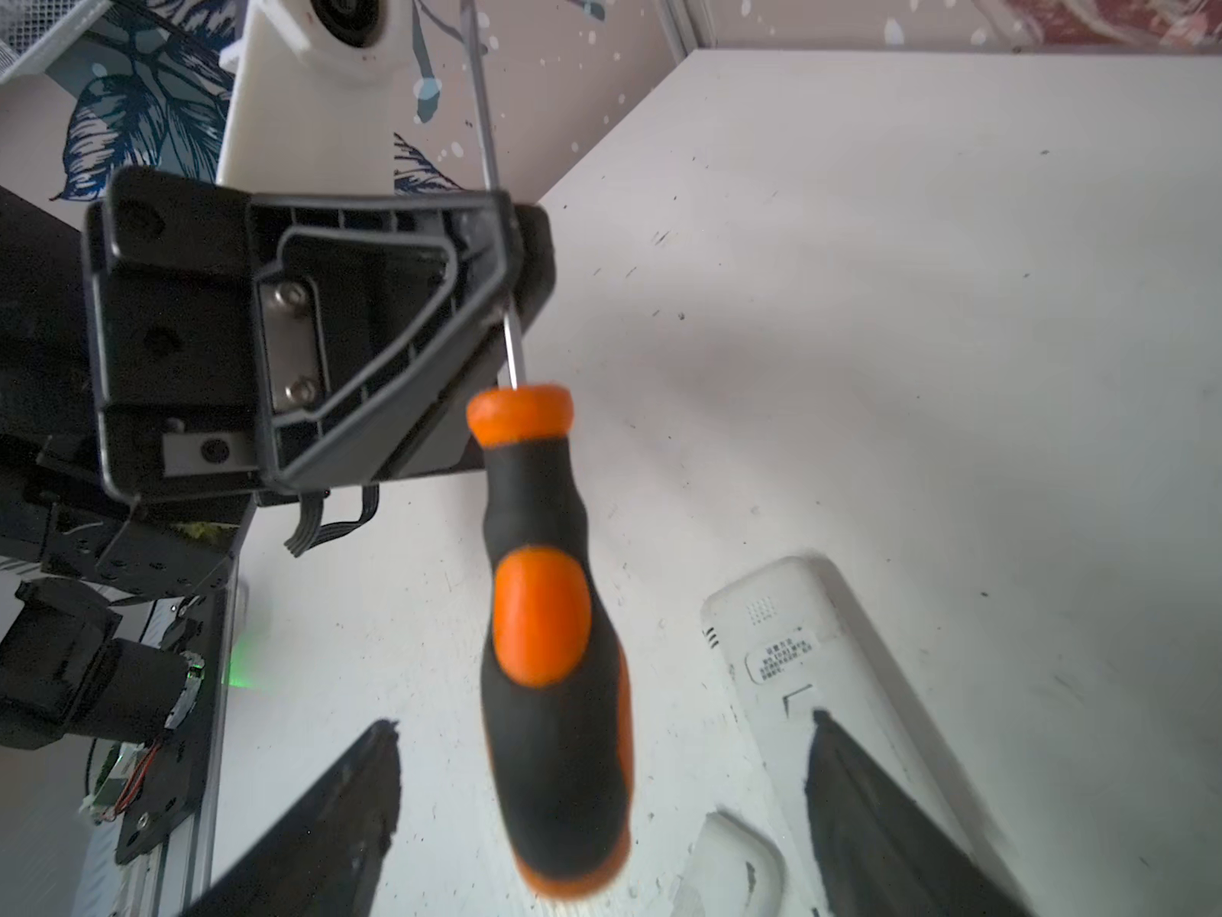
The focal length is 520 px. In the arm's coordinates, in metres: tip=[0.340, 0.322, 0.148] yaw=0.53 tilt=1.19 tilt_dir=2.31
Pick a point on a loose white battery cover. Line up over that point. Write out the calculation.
Loose white battery cover: pixel (732, 866)
Spot straight below the gripper: (599, 744)
Error right in the image: about -0.014 m, after correcting for the viewing angle (in raw pixels, the point is right of the landing spot)
Error up in the image: about -0.015 m
Image right, in the arm's axes = (cos(yaw), sin(yaw)) = (cos(0.53), sin(0.53)) = (0.863, 0.506)
Image up, in the arm's axes = (-sin(yaw), cos(yaw)) = (-0.506, 0.863)
Move = error right * image right + error up * image up = -0.014 * (0.863, 0.506) + (-0.015) * (-0.506, 0.863) = (-0.004, -0.020) m
Goal = tip + move = (0.340, 0.322) + (-0.004, -0.020) = (0.336, 0.302) m
Distance to move = sqrt((-0.004)^2 + (-0.020)^2) = 0.02040 m
Lined up before the move (within 0.02 m)? 0.02040 >= 0.02, so no
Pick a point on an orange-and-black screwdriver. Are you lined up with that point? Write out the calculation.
Orange-and-black screwdriver: pixel (548, 620)
Spot straight below the gripper: (599, 744)
Error right in the image: about 0.005 m, after correcting for the viewing angle (in raw pixels, the point is left of the landing spot)
Error up in the image: about 0.011 m
Image right, in the arm's axes = (cos(yaw), sin(yaw)) = (cos(0.53), sin(0.53)) = (0.863, 0.506)
Image up, in the arm's axes = (-sin(yaw), cos(yaw)) = (-0.506, 0.863)
Move = error right * image right + error up * image up = 0.005 * (0.863, 0.506) + 0.011 * (-0.506, 0.863) = (-0.001, 0.012) m
Goal = tip + move = (0.340, 0.322) + (-0.001, 0.012) = (0.339, 0.334) m
Distance to move = sqrt((-0.001)^2 + 0.012^2) = 0.012 m
Lined up (within 0.02 m)? 0.012 < 0.02, so yes
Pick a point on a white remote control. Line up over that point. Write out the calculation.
White remote control: pixel (810, 659)
Spot straight below the gripper: (599, 744)
Error right in the image: about 0.029 m
Error up in the image: about 0.043 m
Image right, in the arm's axes = (cos(yaw), sin(yaw)) = (cos(0.53), sin(0.53)) = (0.863, 0.506)
Image up, in the arm's axes = (-sin(yaw), cos(yaw)) = (-0.506, 0.863)
Move = error right * image right + error up * image up = 0.029 * (0.863, 0.506) + 0.043 * (-0.506, 0.863) = (0.003, 0.052) m
Goal = tip + move = (0.340, 0.322) + (0.003, 0.052) = (0.343, 0.374) m
Distance to move = sqrt(0.003^2 + 0.052^2) = 0.052 m
Lined up before the move (within 0.02 m)? 0.052 >= 0.02, so no
